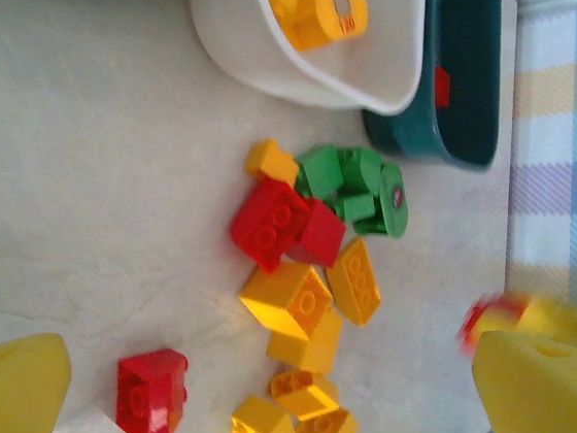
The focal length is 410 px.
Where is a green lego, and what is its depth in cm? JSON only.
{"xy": [357, 207], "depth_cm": 28.8}
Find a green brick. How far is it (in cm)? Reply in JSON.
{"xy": [319, 179], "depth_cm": 28.2}
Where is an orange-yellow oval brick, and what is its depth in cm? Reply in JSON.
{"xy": [351, 277], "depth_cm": 30.3}
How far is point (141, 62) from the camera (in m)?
0.203
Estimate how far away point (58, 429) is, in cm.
17.7
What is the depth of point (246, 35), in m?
0.191
